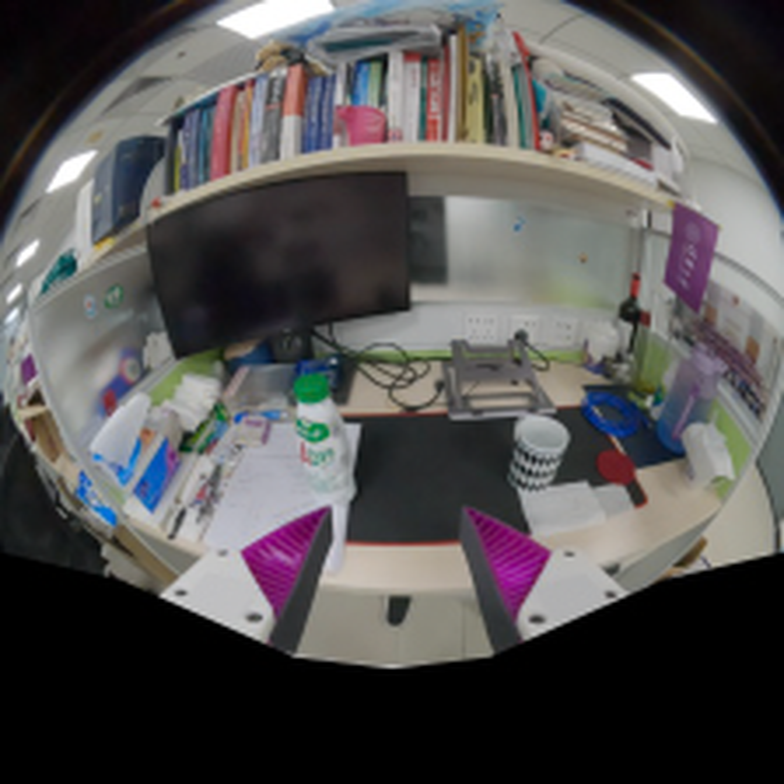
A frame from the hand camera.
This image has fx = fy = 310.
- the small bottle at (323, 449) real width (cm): 5.1
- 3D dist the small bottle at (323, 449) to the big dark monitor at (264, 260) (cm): 41.3
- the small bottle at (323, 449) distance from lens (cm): 35.7
